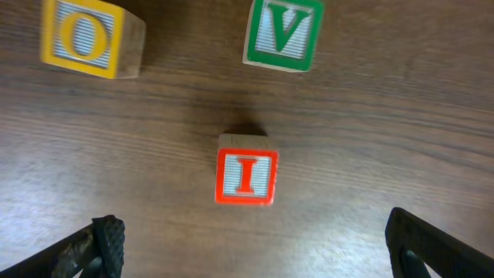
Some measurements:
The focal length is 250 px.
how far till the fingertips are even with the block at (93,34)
4.3cm
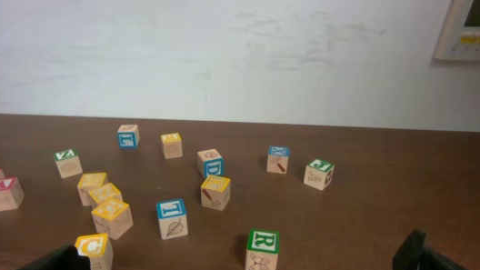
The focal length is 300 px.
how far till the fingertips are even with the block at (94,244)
15.3cm
